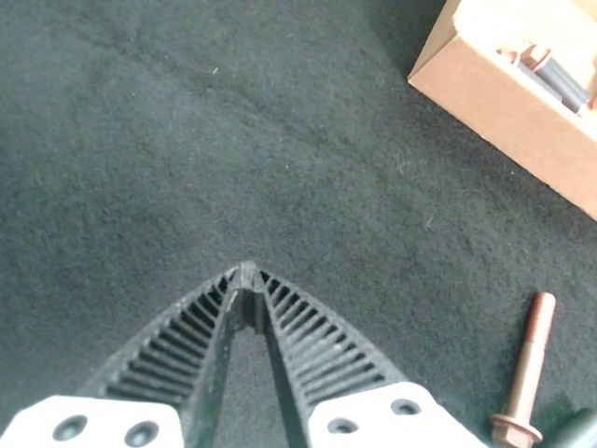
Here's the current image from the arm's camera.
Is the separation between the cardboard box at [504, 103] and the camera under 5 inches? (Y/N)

N

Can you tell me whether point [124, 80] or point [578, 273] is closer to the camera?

point [124, 80]

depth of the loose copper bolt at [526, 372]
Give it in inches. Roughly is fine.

approximately 7 inches

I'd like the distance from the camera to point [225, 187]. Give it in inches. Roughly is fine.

approximately 7 inches

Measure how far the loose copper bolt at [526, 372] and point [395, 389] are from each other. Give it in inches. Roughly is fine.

approximately 5 inches

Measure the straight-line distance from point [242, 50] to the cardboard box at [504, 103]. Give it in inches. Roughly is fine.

approximately 5 inches

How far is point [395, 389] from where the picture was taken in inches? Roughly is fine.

approximately 3 inches

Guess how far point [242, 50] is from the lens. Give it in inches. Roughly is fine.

approximately 8 inches

